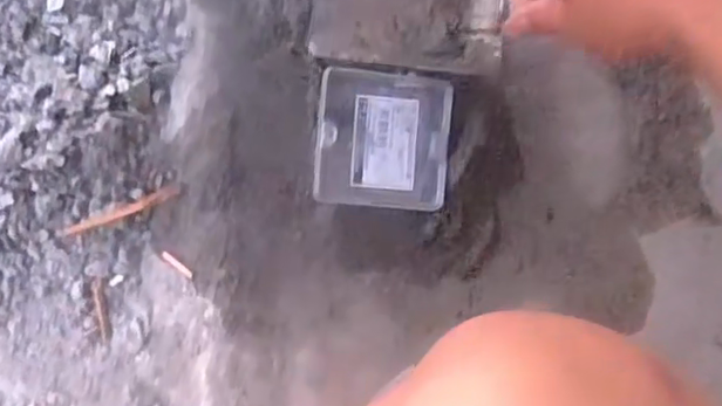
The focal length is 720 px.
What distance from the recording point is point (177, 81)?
0.557m

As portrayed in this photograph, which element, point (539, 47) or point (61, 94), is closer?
point (61, 94)

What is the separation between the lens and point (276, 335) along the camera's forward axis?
568 millimetres

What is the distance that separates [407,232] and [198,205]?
16.5 cm

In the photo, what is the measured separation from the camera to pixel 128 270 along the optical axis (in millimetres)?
561

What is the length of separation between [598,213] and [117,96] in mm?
403

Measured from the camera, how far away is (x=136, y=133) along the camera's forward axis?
1.813 feet

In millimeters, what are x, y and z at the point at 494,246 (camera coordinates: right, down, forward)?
(110, 36, 596)

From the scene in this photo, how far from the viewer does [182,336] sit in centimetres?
56.0

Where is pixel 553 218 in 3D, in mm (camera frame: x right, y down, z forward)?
(162, 13, 607)

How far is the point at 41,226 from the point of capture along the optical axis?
536 millimetres

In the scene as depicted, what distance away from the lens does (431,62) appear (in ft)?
1.781

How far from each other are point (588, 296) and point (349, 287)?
0.206 m

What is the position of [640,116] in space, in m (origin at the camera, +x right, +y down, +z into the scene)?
(0.241, -0.075, 0.624)

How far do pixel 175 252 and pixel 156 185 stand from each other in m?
0.054

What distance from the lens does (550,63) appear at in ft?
1.969

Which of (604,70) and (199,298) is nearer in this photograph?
(199,298)

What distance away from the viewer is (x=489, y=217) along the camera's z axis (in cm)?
59.2

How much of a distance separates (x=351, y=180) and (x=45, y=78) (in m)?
0.243

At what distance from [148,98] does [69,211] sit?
103mm
